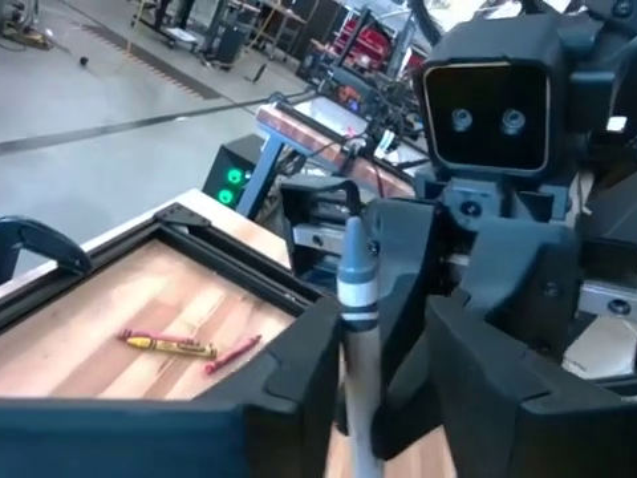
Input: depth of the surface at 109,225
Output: ~207.0 centimetres
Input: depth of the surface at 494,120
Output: ~14.6 centimetres
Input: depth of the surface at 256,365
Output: ~6.9 centimetres
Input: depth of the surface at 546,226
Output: ~12.4 centimetres
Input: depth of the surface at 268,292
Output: ~58.4 centimetres
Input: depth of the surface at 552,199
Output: ~14.8 centimetres
